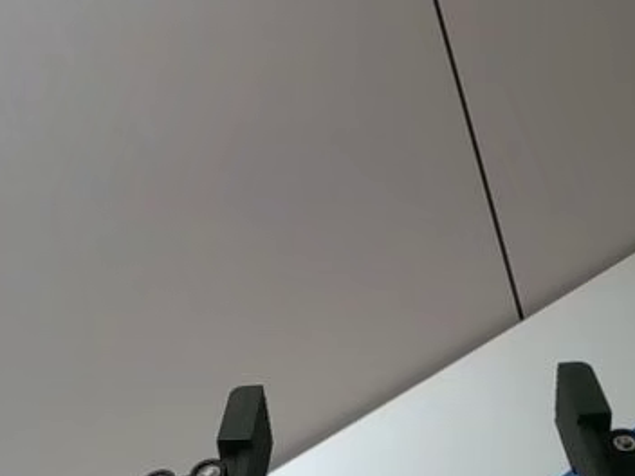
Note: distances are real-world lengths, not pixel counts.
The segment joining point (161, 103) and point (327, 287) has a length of 0.177 meters.
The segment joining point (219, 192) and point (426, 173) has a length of 0.158 meters.
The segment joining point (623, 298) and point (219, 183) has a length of 0.339 meters.
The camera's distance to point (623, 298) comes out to 0.570 meters.
